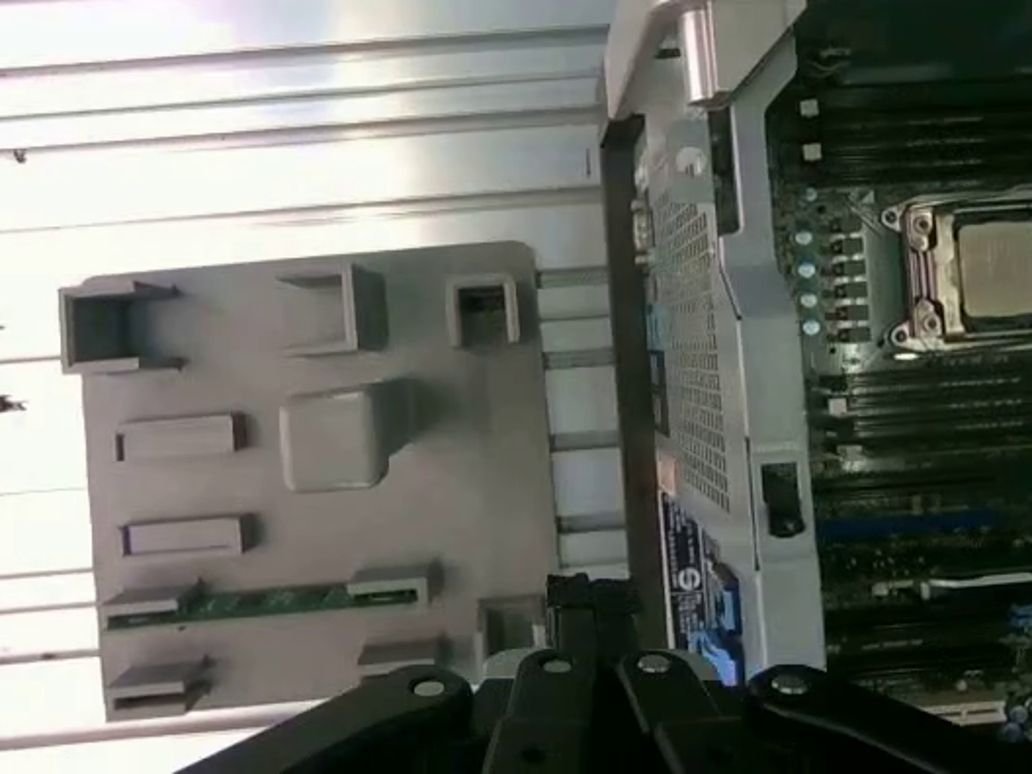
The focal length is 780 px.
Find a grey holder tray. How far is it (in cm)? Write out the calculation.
Position in the image: (255, 315)
Edge pixels: (89, 500), (550, 460)
Size in pixels = √((550 - 89)² + (500 - 460)²) = 463 px
True size ≈ 21.6 cm
Distance from the camera = focal length · true size / size in pixels = 780 · 21.6 / 463 = 36.4 cm
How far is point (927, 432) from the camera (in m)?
0.358
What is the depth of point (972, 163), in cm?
36.3
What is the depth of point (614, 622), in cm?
13.6
